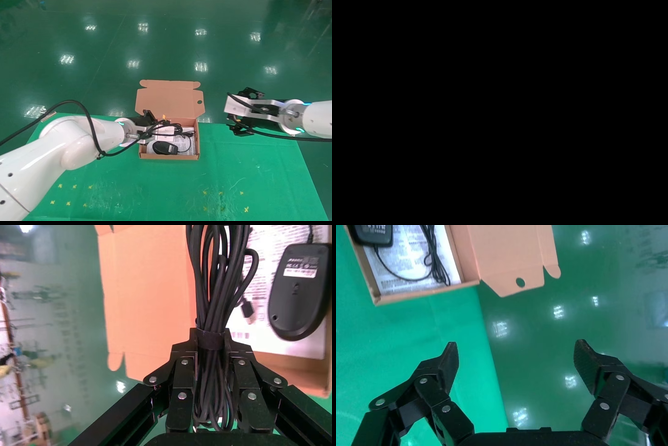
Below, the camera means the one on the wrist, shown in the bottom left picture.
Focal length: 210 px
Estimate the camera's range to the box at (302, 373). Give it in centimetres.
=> Around 25.1 centimetres.
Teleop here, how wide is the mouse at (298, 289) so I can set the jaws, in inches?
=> Close to 2.4 inches.
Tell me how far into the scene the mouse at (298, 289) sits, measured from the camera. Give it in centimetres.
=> Roughly 23.2 centimetres.
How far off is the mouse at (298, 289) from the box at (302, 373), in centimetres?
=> That's roughly 9.8 centimetres.
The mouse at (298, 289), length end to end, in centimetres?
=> Around 10.7 centimetres long.
